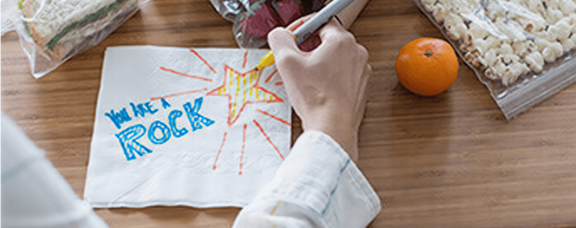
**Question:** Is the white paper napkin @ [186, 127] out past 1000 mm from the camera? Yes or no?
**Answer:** no

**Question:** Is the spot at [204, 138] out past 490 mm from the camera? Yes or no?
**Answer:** yes

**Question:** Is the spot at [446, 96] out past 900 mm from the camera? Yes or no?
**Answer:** no

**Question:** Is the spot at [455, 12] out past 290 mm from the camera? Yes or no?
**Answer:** yes

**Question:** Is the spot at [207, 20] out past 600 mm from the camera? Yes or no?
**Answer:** yes

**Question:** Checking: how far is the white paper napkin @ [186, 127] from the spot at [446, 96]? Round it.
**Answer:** Just about 9 in.

